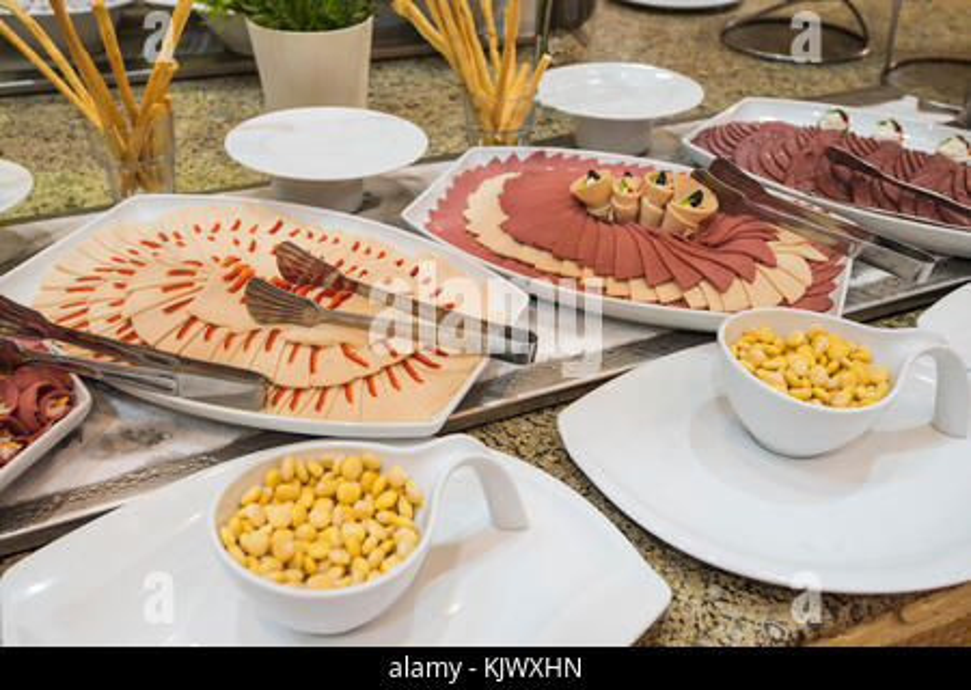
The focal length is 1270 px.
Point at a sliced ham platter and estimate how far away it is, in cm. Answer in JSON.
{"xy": [622, 236], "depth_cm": 115.0}
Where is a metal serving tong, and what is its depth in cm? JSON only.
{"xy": [383, 324], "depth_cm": 102.1}
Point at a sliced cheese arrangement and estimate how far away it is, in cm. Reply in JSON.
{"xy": [214, 320], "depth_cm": 101.3}
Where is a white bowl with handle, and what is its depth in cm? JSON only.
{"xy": [398, 578], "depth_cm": 79.8}
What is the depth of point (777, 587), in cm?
90.0
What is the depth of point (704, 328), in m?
1.10
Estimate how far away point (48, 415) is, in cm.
93.5
